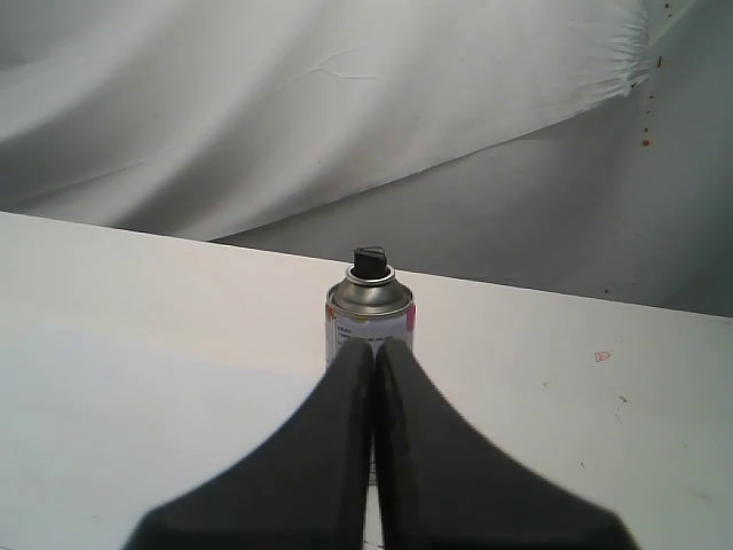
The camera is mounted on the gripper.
Question: I need the actual distance from the spot at x=432, y=251 to the spot at x=522, y=274, not the on-screen one. Measure in meters.
Answer: 0.165 m

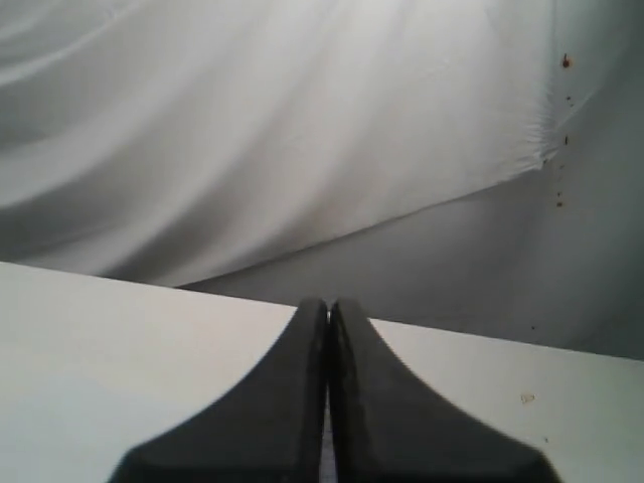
Question: I need the actual distance from the spot at x=568, y=461 to the spot at x=493, y=94, not the on-screen one. Measure in meters.
Answer: 0.626 m

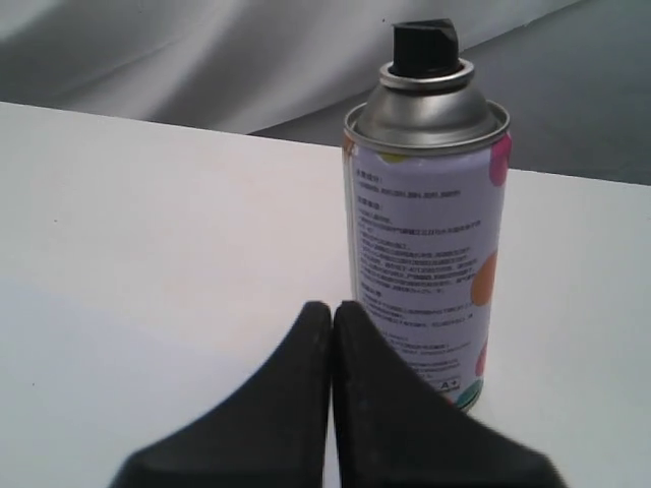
Question: I need the actual distance from the spot at x=287, y=275 to the spot at x=552, y=351, not the on-screen one. Measure in meters.
Answer: 0.159 m

